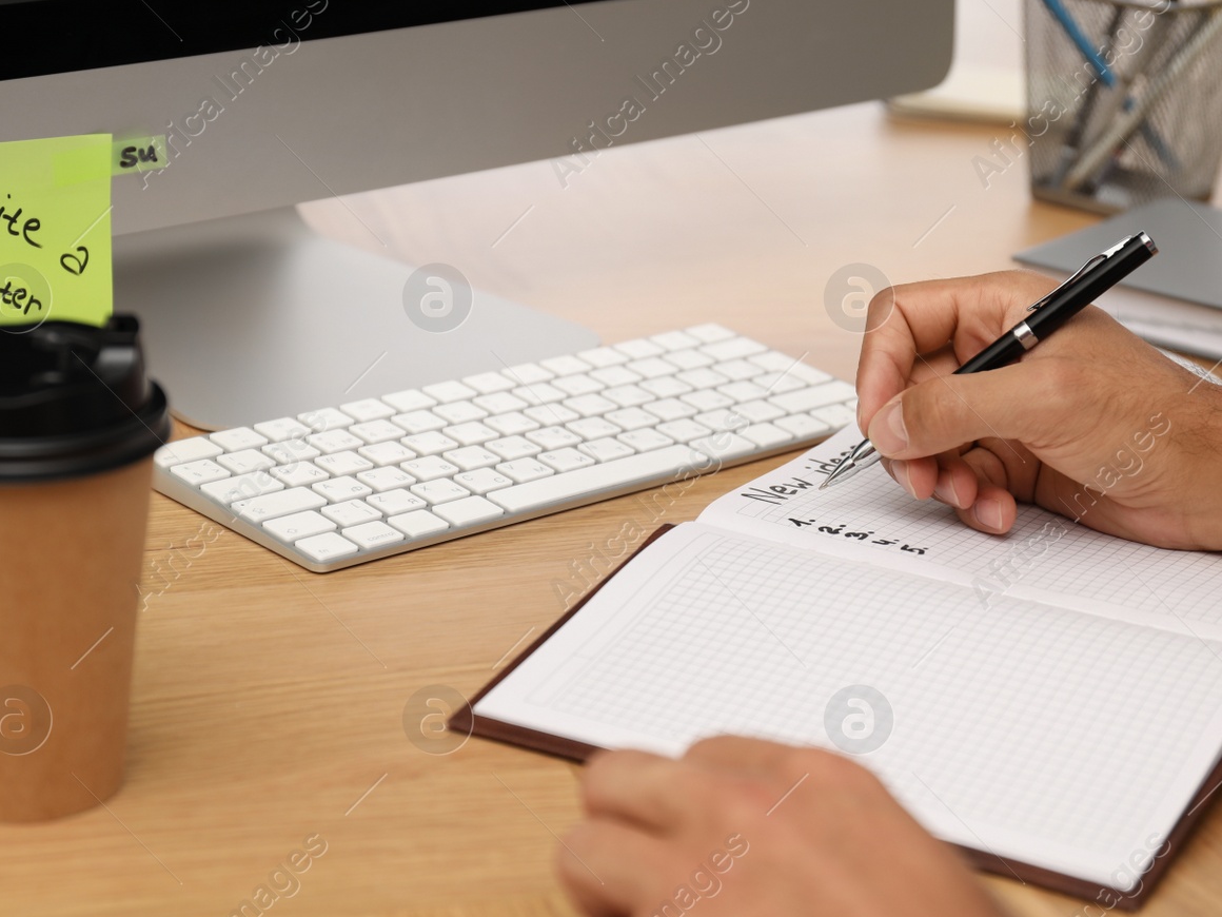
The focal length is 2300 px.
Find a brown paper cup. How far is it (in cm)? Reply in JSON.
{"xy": [17, 553], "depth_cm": 55.0}
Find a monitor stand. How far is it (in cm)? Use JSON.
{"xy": [309, 320], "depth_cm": 85.5}
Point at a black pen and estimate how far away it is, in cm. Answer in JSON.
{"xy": [1032, 327], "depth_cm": 75.4}
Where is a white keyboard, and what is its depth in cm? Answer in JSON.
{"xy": [503, 447], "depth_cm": 75.9}
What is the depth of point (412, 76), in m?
0.82
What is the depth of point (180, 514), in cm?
72.6
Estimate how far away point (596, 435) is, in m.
0.77
